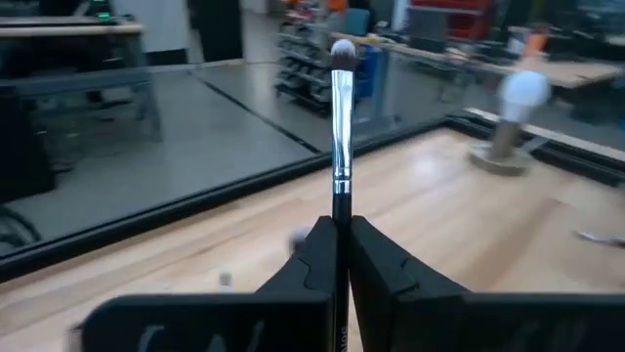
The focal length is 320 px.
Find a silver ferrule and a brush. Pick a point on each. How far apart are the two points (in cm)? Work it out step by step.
Silver ferrule: pixel (342, 76), depth ≈ 10.2 cm
Brush: pixel (344, 49), depth ≈ 10.5 cm
Difference in the image plane ≈ 1.0 cm
Depth difference = 10.5 - 10.2 = 0.3 cm
Total distance = sqrt(difference in the image plane^2 + depth difference^2) = sqrt(1.0^2 + 0.3^2) = 1.0 cm
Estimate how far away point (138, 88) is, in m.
2.414
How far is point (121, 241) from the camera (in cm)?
34.2
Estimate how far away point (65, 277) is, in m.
0.298
